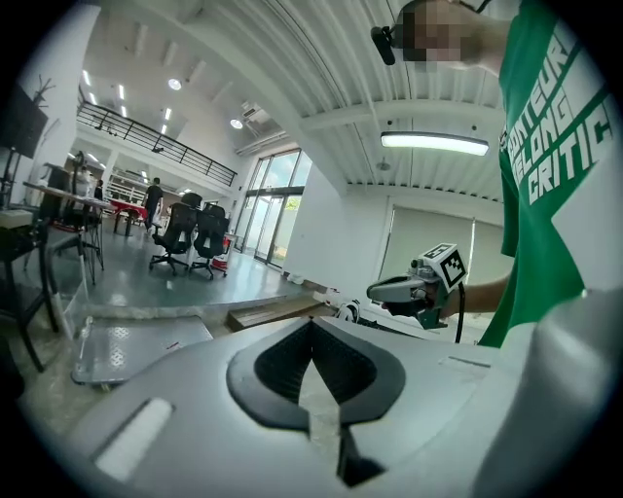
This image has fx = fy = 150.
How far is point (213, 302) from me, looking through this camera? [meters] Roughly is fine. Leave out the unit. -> 1.4
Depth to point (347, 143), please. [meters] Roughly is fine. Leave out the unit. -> 2.0
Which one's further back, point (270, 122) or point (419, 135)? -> point (270, 122)
